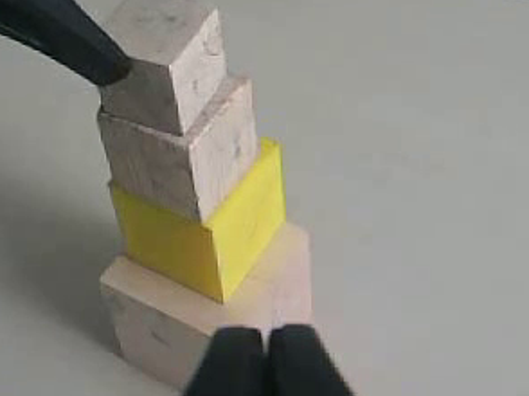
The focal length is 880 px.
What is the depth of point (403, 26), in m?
0.712
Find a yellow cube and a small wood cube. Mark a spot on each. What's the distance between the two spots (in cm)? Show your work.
Yellow cube: at (207, 256), depth ~ 41.3 cm
Small wood cube: at (171, 35), depth ~ 34.9 cm
Difference across the image ~ 9.6 cm
Depth difference = 41.3 - 34.9 = 6.4 cm
Distance = sqrt(difference across the image**2 + depth difference**2) = sqrt(9.6**2 + 6.4**2) = 11.5 cm
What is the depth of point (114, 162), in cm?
40.1
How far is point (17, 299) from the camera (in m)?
0.557
